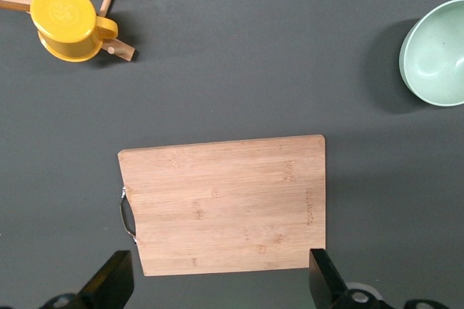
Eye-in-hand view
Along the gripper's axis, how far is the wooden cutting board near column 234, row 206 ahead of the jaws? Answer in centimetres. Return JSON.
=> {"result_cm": 34.1}
